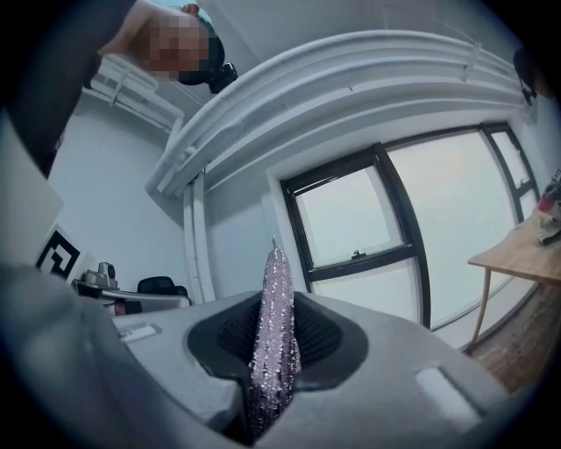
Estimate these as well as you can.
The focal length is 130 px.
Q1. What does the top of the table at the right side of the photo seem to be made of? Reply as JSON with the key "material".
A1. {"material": "wood"}

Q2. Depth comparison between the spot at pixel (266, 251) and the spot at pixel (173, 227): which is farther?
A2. The spot at pixel (173, 227).

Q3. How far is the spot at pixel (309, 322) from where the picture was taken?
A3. 2.9 inches or so.

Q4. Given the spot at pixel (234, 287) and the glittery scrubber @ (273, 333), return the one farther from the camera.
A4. That would be the spot at pixel (234, 287).

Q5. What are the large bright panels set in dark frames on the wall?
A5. Windows

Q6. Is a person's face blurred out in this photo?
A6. Yes, the face of the person at the top left is pixelated.

